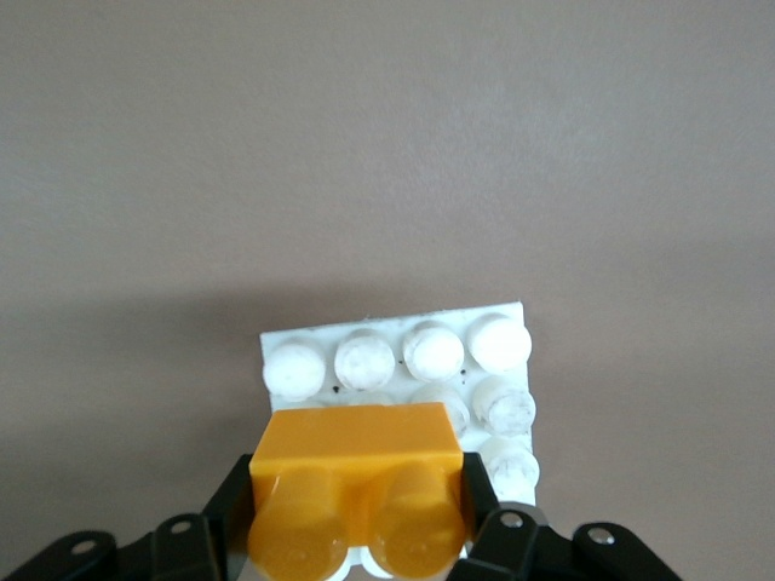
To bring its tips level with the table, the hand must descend 7.2 cm.
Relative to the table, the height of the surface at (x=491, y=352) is 2.1 cm.
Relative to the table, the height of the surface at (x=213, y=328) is 0.0 cm.
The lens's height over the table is 22.6 cm.
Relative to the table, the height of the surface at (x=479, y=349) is 2.0 cm.
